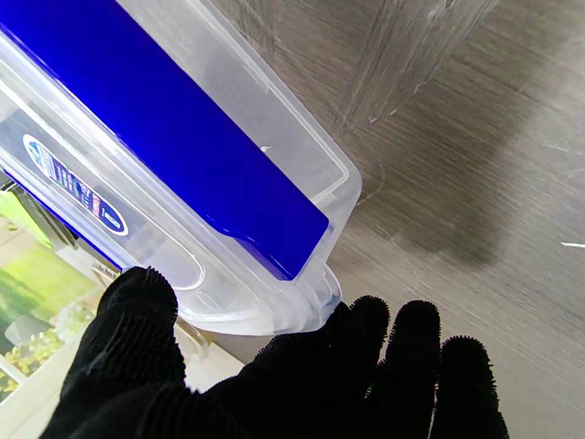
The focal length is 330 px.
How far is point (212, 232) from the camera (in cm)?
9.1
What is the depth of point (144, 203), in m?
0.094
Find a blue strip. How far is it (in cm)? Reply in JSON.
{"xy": [81, 37], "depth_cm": 7.7}
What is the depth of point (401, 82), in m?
0.114
